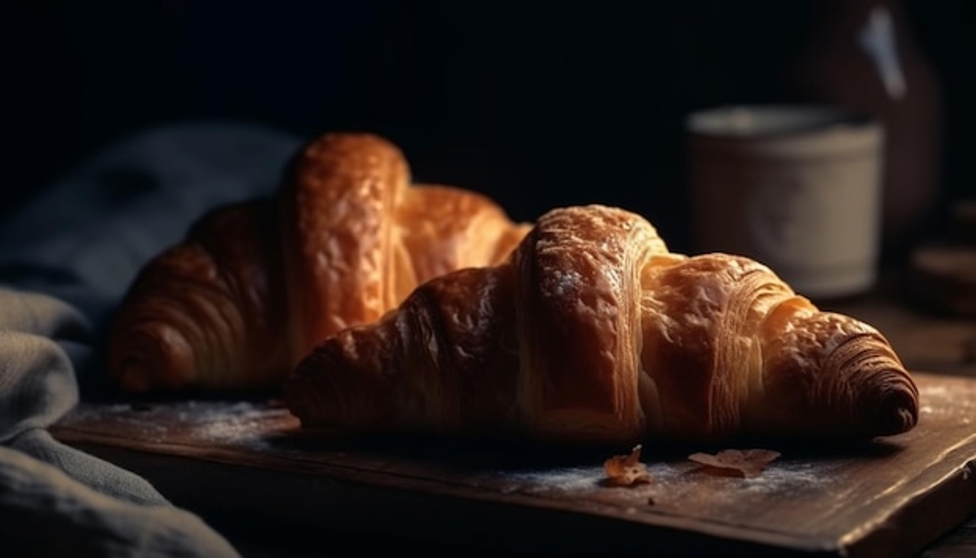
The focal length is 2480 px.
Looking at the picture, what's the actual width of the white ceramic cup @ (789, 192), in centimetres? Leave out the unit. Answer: 8.4
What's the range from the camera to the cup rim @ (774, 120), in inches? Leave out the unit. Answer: 37.0
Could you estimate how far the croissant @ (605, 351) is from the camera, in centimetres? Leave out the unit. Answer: 68.3
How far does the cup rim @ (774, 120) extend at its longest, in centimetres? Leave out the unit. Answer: 7.2
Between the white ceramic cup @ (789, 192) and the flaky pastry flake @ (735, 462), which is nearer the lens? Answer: flaky pastry flake
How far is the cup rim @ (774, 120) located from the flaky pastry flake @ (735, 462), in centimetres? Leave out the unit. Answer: 28.6
